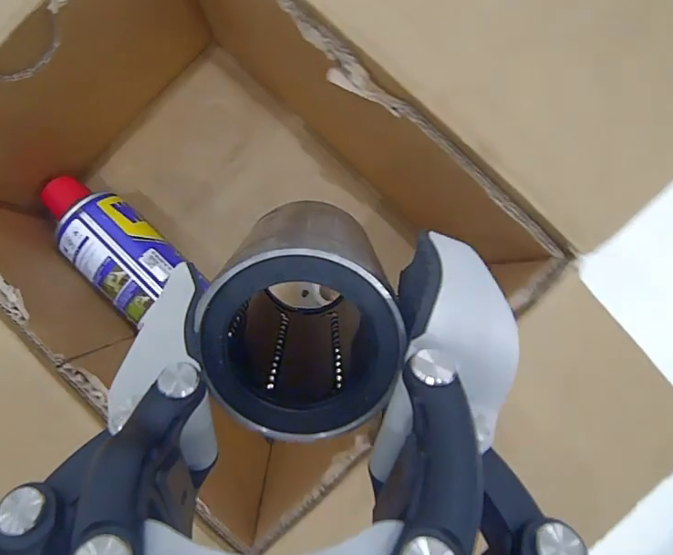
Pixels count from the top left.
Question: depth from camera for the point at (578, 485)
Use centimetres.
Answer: 24

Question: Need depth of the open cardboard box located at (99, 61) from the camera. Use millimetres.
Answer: 277

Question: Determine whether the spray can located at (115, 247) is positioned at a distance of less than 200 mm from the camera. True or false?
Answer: False

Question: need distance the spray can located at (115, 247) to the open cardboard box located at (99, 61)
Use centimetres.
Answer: 13

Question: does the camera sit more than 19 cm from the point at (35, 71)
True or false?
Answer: True

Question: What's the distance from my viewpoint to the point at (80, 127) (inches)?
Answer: 12

